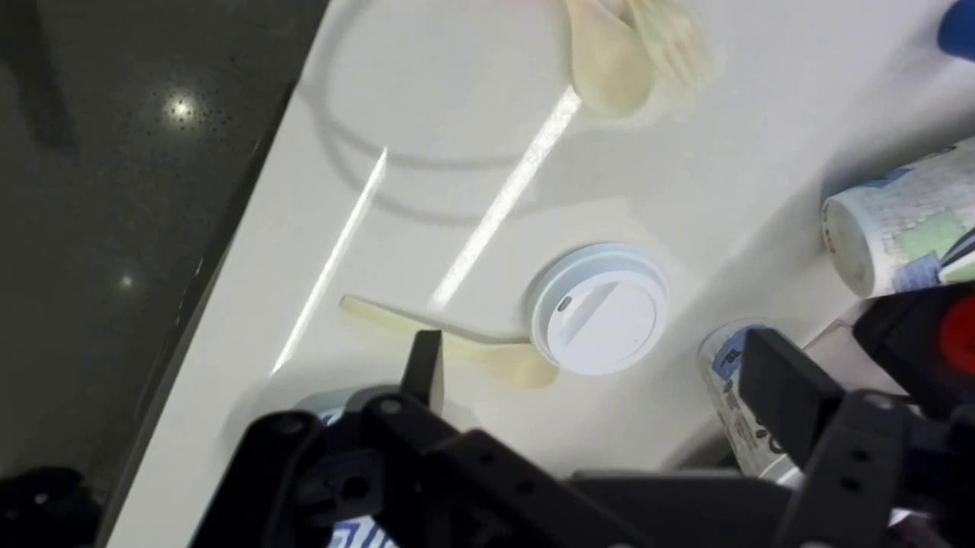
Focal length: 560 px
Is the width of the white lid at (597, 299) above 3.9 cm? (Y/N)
Y
